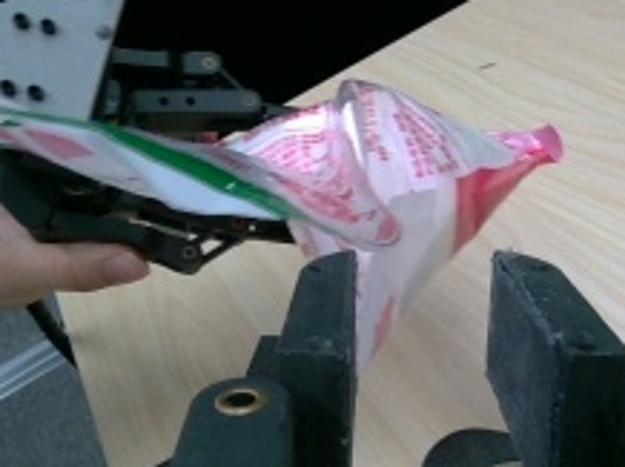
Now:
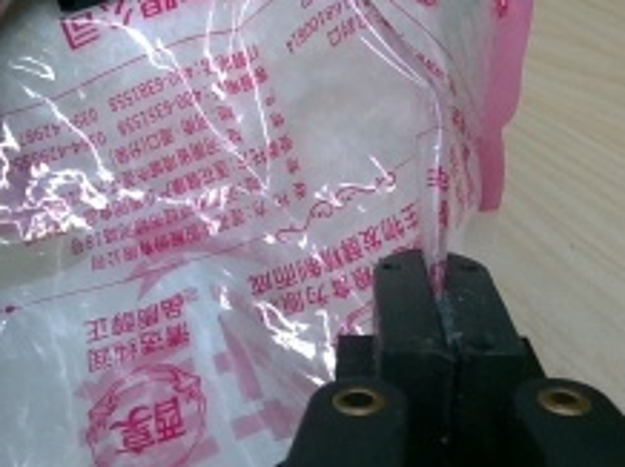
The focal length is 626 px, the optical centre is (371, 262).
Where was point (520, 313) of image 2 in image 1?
hidden
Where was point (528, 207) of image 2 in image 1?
[593, 287]
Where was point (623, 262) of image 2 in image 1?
out of view
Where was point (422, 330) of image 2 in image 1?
on the gripper
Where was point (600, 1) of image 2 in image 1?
out of view
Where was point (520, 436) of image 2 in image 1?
on the gripper
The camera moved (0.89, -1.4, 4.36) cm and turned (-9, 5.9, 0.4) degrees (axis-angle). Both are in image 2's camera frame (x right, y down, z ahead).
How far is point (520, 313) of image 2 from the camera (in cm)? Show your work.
Match in image 1: hidden, so can't triangulate
Depth ≈ 26.7 cm
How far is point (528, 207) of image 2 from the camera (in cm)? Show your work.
Match in image 1: (593, 287)
Lens distortion: small
Without the rotation = (593, 287) rotated by (9, -5.9, -0.4) degrees = (524, 188)
Shift in y = 188 - 207 = -19 px
Pixels from centre = 188 - 262 = -74 px
Depth = (focal length · move down - pixels from centre · move ahead) / shift = (626 · (-1.4) - (-74) · 4.36) / (-19) = (-876.4 - (-322.64)) / (-19) = -553.76 / (-19) = 29.1 cm
